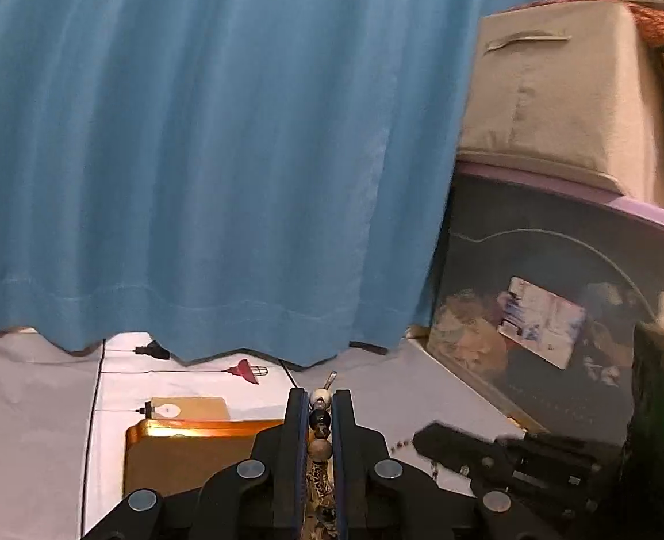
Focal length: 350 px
Judging from the image, how far is the beige box at (x=553, y=102) from the dark storage bin at (x=582, y=309)?
32.7 cm.
Judging from the image, how far is the blue curtain at (x=180, y=148) from point (x=330, y=151)?
22.2 cm.
Judging from the image, how far is point (x=423, y=386) from point (x=525, y=50)?
65.5 cm.
